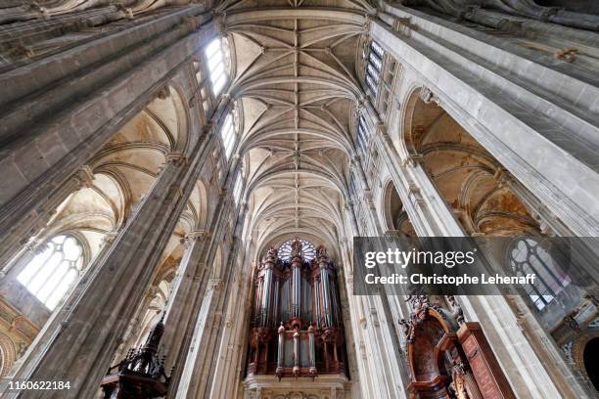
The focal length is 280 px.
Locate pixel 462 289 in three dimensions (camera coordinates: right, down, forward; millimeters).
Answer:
(3548, 1971, 6012)

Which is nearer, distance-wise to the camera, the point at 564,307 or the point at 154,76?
the point at 154,76

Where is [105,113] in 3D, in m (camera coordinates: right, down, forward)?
(-3.64, -1.60, 5.17)

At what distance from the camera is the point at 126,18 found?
6.85 meters

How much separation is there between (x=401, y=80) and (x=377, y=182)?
458 cm

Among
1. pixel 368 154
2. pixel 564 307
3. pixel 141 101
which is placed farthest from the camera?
pixel 368 154

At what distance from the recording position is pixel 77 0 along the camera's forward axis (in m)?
6.30

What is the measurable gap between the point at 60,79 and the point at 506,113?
730 cm

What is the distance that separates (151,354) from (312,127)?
49.6 ft

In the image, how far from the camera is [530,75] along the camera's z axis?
4625 millimetres

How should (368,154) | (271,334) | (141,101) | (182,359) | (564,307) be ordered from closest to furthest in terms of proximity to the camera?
(141,101) < (182,359) < (564,307) < (368,154) < (271,334)

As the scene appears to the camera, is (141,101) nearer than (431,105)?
Yes

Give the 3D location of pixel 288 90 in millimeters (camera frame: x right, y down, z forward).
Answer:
(-676, -6559, 16594)

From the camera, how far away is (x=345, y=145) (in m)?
17.1

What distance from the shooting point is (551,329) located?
973cm

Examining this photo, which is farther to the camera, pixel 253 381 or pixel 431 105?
pixel 253 381

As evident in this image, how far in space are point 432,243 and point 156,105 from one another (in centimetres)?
964

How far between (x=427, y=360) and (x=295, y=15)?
14.3 metres

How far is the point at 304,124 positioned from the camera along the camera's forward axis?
18.0 m

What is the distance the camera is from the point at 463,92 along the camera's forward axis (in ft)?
18.0

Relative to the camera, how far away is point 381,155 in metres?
12.0

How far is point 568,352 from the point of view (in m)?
8.99

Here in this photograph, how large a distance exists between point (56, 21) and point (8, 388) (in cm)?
646
